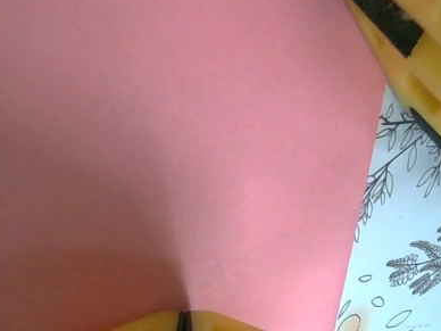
Which is farther away in this picture, the surface at 319,321 or the surface at 162,145? Tell me briefly.

The surface at 319,321, by depth.

Tell me how far it is between the paper at pixel 137,121 and the surface at 226,209. No need to be exact. Tell me briefly.

Around 28 millimeters, point to point.

Along the viewing direction, how far away is the paper at pixel 137,121? No need to be exact. Tell me briefly.

That's 77 millimeters.

If you stretched a string from the surface at 96,81 straight to the surface at 162,145, how long would it be? No need to be exact. Tell me briefly.

17 millimeters

distance the surface at 172,123 and the surface at 356,108
No need to be exact. Tell me briefly.

My estimate is 48 millimeters.

Estimate depth: the surface at 226,209. No need to be exact. Tell me briefly.

Its depth is about 93 millimeters.

Check whether the surface at 356,108 lies at a greater depth than the surface at 96,81.

yes

